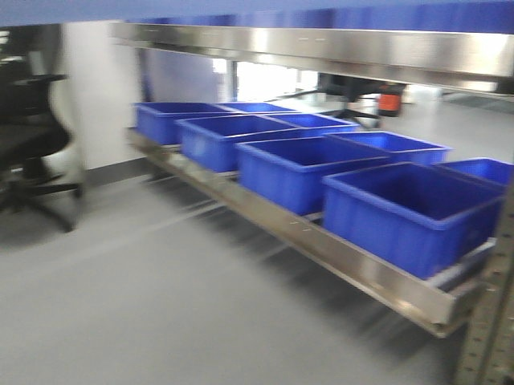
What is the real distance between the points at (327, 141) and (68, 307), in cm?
120.9
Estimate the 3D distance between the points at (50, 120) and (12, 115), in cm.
21.1
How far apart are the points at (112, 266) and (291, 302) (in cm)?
76.0
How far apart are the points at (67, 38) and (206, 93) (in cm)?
89.3
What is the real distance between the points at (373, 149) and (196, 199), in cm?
103.2
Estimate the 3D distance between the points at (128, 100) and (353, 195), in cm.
171.1
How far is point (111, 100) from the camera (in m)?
2.292
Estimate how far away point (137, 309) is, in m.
1.414
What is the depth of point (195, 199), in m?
2.180
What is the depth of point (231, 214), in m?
2.010
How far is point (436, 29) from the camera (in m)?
0.805
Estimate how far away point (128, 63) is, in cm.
229.4
